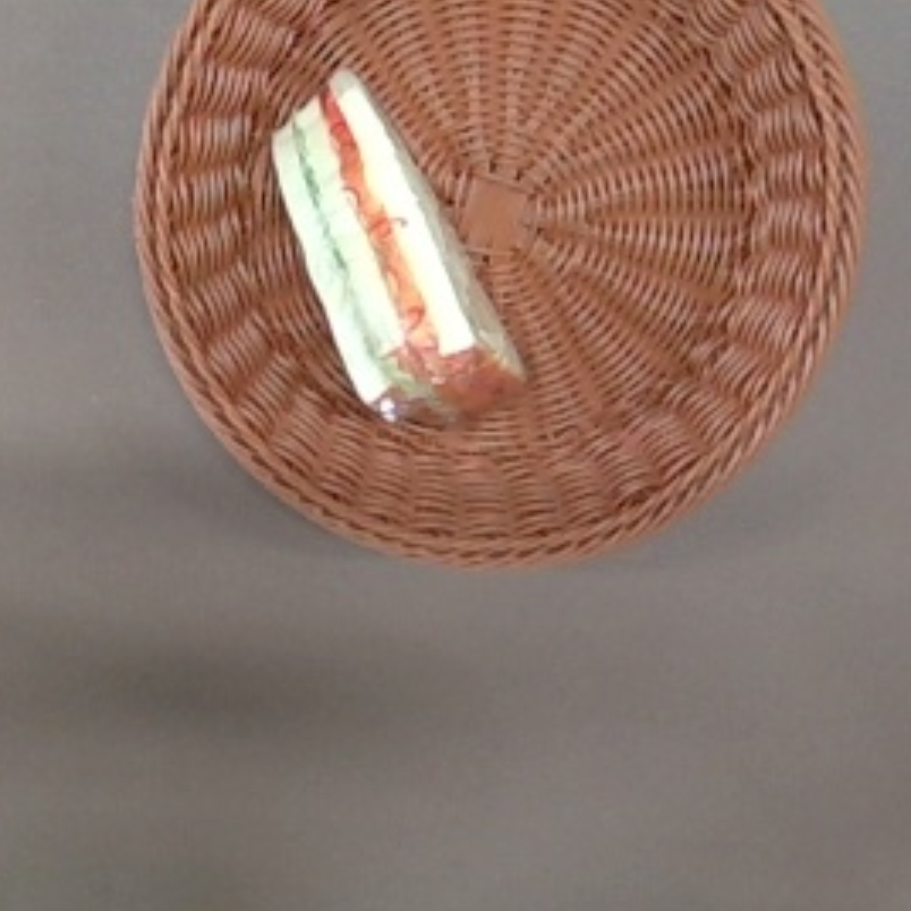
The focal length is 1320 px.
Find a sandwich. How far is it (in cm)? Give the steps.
Location: (396, 253)
Edge pixels: (303, 107), (458, 417)
Apparent span = √((458 - 303)² + (417 - 107)²) = 347 px
Physical span ≈ 14.2 cm
Depth = focal length × physical span / apparent span = 1320 × 14.2 / 347 = 54.0 cm
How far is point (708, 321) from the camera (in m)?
0.58
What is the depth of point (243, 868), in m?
0.69
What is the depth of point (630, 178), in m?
0.56
